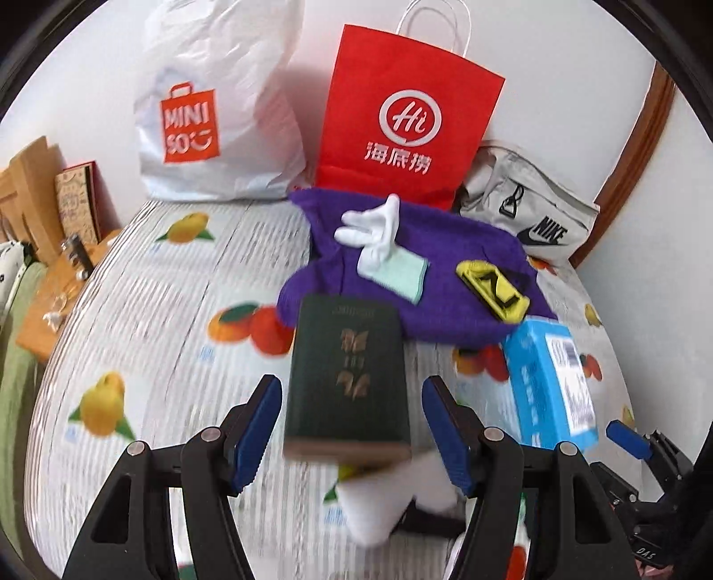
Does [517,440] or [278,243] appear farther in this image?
[278,243]

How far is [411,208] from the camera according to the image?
37.7 cm

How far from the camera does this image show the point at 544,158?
1.407ft

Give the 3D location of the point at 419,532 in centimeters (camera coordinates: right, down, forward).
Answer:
(4.8, 15.7, 14.2)

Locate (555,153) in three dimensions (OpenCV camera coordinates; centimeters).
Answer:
(45.6, -35.1, 41.3)

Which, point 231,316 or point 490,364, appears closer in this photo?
point 231,316

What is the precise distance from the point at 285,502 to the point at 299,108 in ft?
1.694

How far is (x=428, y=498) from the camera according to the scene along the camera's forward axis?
15.4 centimetres

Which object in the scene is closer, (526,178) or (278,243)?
(278,243)

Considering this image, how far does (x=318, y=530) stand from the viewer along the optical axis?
154mm

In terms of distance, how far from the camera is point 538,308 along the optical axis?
0.332 m

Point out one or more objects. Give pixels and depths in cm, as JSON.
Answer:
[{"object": "mint cuff", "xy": [399, 274], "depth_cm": 30.0}, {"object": "red paper bag", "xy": [410, 120], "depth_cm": 30.2}, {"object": "yellow pouch", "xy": [492, 289], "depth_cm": 32.8}, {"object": "purple towel", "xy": [446, 267], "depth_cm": 35.7}, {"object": "dark green box", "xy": [348, 374], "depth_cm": 17.3}]

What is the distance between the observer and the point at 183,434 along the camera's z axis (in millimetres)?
172

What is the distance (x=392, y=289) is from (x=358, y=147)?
21.7 cm

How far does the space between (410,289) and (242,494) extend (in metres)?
0.256

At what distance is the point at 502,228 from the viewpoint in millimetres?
418

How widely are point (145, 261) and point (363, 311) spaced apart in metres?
0.270

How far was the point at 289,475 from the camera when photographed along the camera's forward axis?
0.580 ft
